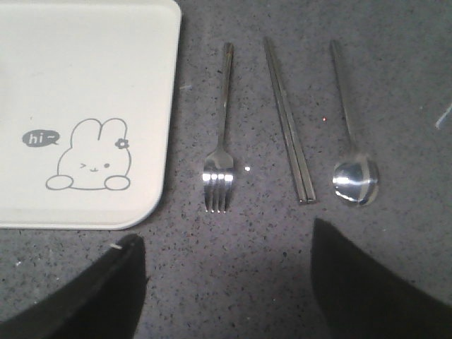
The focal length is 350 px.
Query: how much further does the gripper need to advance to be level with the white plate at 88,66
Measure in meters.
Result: About 0.257 meters
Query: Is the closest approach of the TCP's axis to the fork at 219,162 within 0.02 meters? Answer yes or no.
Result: No
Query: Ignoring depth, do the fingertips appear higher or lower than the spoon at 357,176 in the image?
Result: Lower
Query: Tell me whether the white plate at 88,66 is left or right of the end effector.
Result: Left
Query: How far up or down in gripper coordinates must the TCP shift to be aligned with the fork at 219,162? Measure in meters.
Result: Down by 0.033 meters
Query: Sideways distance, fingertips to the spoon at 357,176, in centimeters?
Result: Right by 10.6 centimeters
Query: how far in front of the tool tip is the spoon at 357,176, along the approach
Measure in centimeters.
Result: About 16.8 centimeters
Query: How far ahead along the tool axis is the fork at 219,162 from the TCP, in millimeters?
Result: About 176 millimeters
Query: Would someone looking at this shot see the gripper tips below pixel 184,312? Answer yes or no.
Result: No
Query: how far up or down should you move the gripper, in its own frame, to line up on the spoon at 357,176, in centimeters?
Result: Down by 4.2 centimeters
